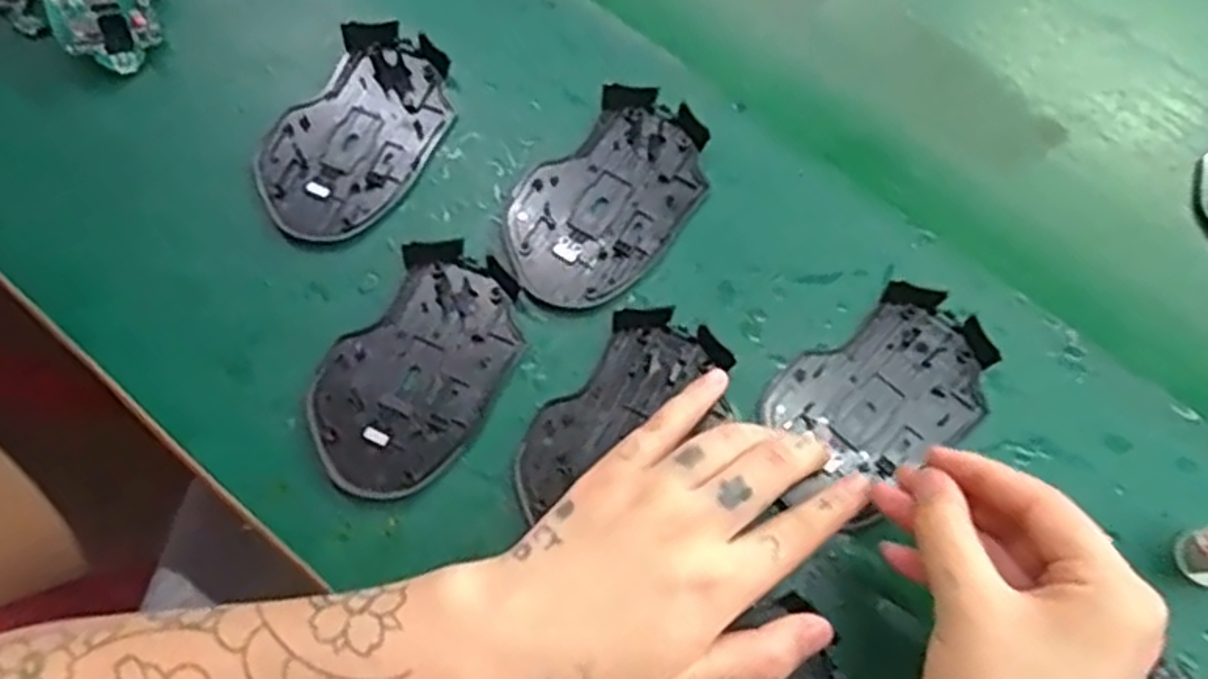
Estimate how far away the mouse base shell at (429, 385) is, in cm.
39.0
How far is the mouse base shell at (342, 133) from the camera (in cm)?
42.8
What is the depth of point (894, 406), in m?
0.381
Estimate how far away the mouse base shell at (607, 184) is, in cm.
41.7
